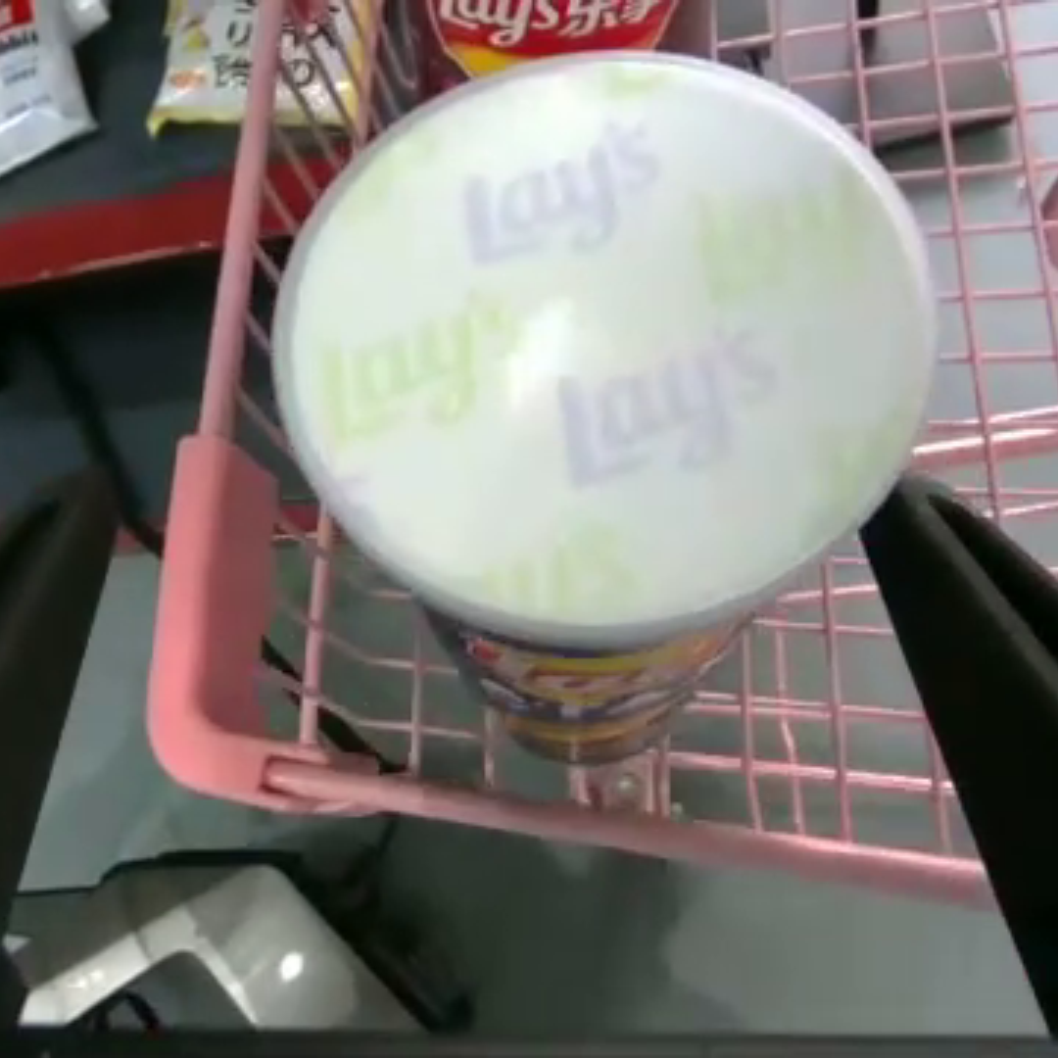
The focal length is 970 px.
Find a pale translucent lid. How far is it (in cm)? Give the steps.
Pixel: (603, 312)
Opposite edges: (352, 537), (861, 148)
Apparent size = √((861 − 352)² + (537 − 148)²) = 641 px
Real size ≈ 6.0 cm
Depth = focal length × real size ÷ apparent size = 970 × 6.0 ÷ 641 = 9.1 cm
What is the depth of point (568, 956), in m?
0.81
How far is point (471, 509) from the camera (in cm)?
8.9
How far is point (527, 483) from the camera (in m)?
0.09
